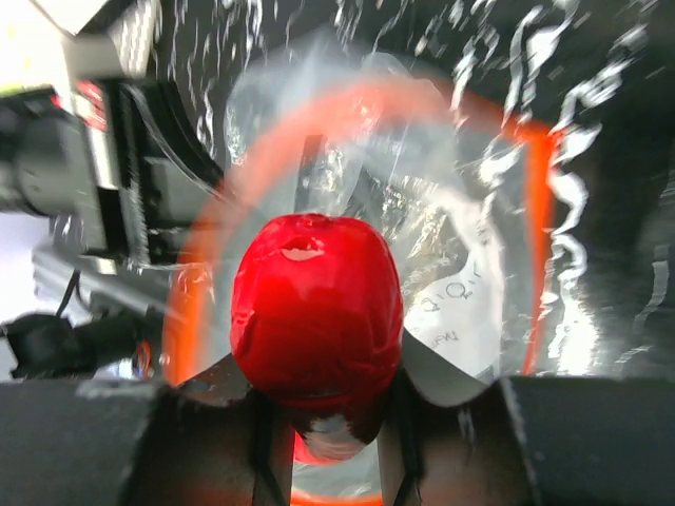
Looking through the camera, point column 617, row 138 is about 23 cm away.
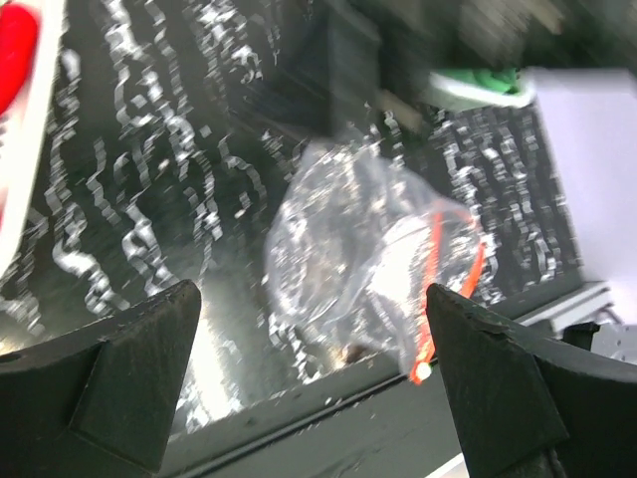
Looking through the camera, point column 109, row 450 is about 8 cm away.
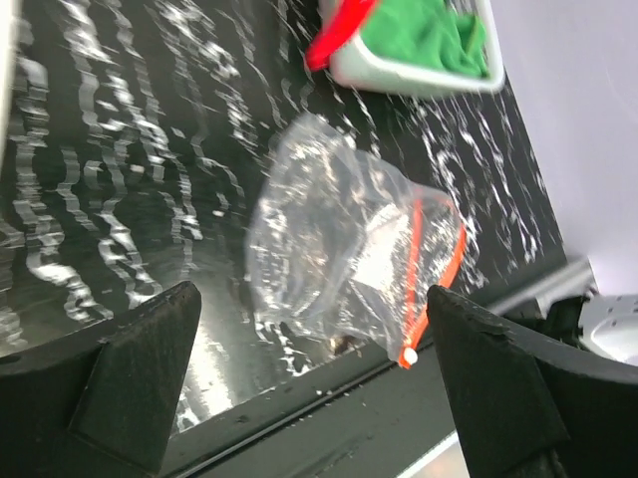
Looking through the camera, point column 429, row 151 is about 60 cm away.
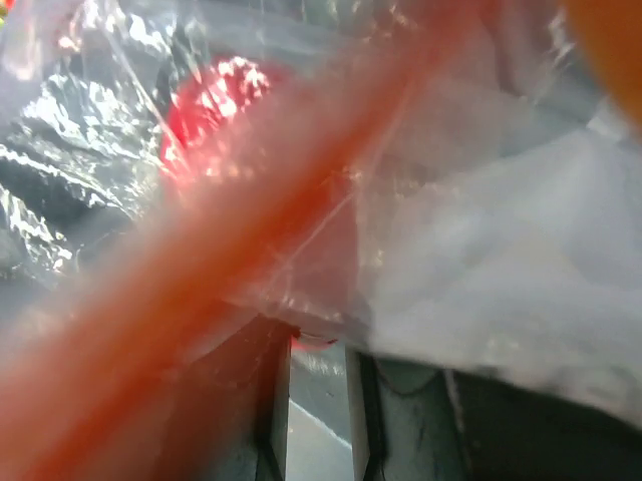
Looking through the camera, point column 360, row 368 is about 8 cm away.
